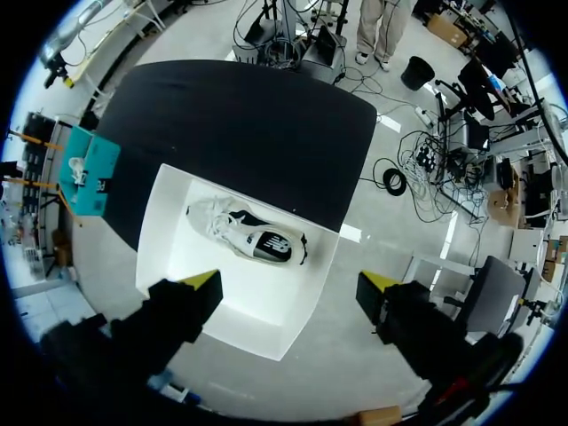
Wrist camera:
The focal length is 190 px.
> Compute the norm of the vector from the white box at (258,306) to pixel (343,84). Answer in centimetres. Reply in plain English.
That's roughly 157.3 centimetres.
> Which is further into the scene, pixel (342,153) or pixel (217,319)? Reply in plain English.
My answer is pixel (342,153).
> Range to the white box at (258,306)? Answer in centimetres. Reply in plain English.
Its depth is about 44.2 centimetres.
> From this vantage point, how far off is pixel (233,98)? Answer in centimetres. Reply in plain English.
46.0 centimetres.
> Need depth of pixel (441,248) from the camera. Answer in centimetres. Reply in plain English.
Depth: 116.0 centimetres.
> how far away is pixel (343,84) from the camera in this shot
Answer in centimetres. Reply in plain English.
Looks like 121.7 centimetres.
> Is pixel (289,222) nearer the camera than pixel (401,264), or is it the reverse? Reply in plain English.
Pretty sure it's pixel (289,222).
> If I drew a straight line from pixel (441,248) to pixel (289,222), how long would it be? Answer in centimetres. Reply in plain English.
About 151.2 centimetres apart.
